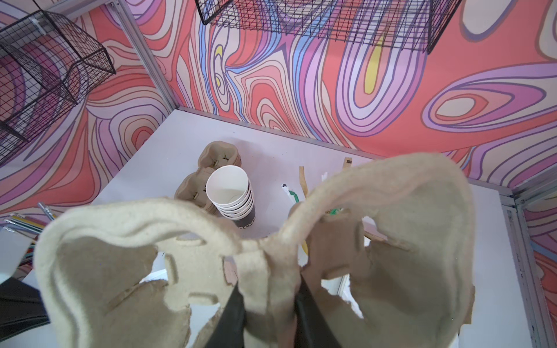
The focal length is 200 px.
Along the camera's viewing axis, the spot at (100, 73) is 59.9 centimetres out.
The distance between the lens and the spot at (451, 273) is 9.1 centimetres.
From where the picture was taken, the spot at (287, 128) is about 72.4 centimetres away.
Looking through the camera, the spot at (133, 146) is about 75.5 centimetres away.
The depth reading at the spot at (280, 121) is 71.3 centimetres.
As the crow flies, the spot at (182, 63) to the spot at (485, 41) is 80.0 centimetres.
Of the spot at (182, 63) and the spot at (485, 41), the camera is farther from the spot at (182, 63).
